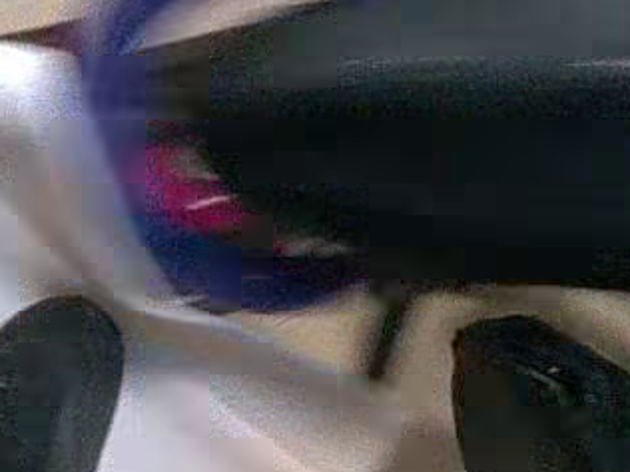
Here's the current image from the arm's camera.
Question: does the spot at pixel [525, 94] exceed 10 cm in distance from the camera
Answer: nope

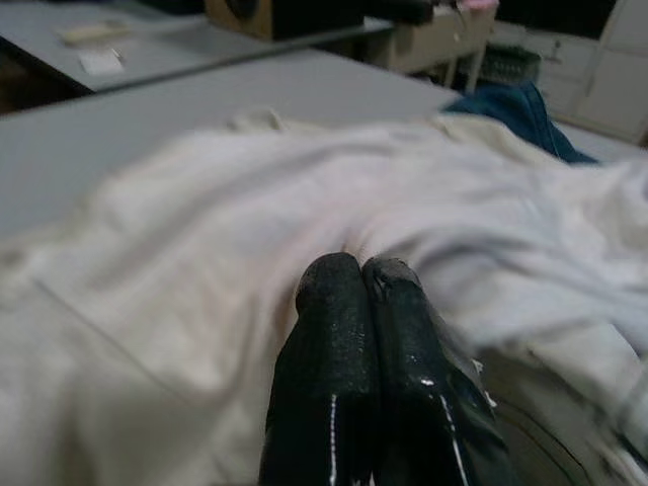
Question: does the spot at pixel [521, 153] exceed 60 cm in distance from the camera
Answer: nope

